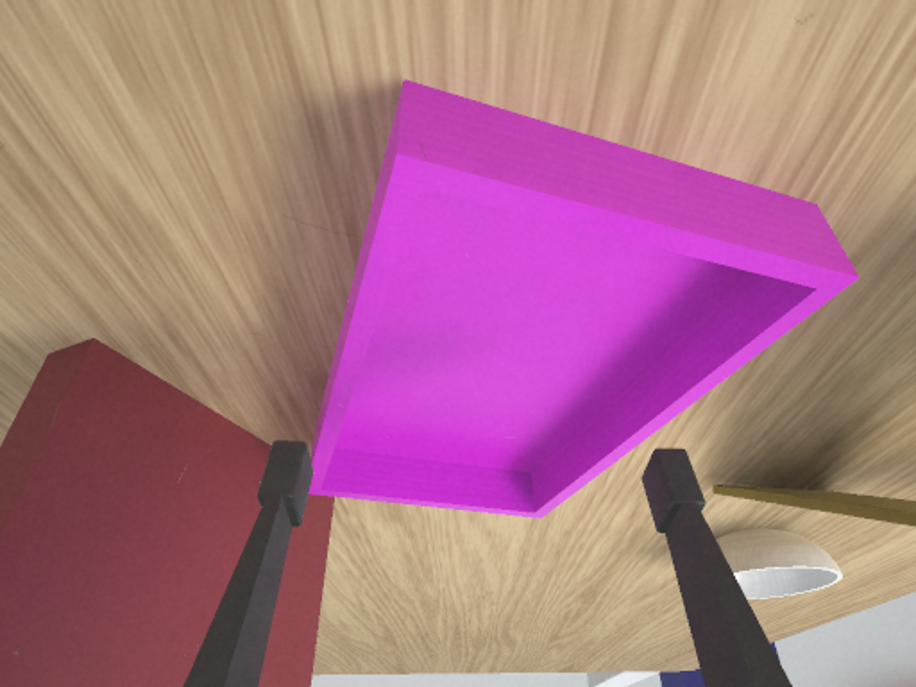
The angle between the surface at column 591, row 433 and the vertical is 1°.
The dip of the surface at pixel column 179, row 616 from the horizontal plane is 90°.
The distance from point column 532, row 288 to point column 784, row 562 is 0.297 meters.
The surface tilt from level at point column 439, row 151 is 90°.
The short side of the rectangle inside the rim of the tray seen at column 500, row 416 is 0.106 meters.
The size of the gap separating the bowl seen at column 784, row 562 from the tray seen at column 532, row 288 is 0.164 meters.
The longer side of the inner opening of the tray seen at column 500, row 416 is 0.177 meters.
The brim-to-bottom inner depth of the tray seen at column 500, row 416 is 0.021 meters.
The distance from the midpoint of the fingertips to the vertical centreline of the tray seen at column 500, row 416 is 0.038 meters.
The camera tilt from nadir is 54°.
